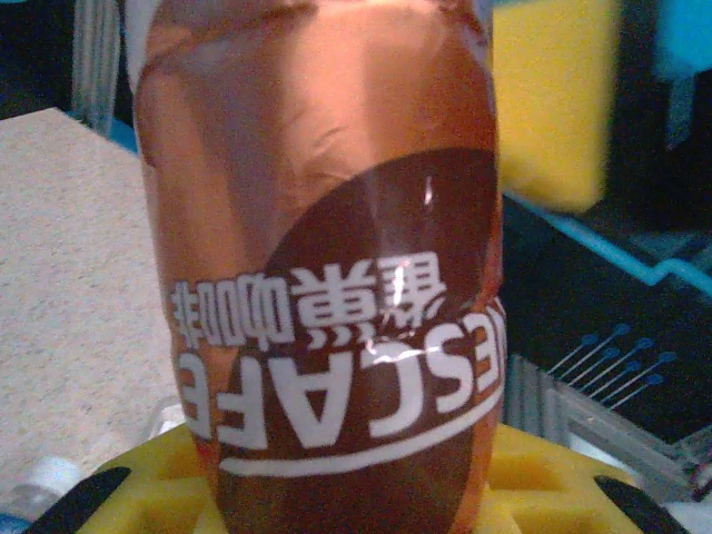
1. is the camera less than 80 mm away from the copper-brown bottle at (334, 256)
Yep
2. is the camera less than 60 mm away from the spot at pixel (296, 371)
Yep
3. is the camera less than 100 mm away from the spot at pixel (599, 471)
Yep
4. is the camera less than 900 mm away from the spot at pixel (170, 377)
Yep
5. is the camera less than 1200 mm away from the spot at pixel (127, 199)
Yep
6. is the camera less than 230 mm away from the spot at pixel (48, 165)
Nope
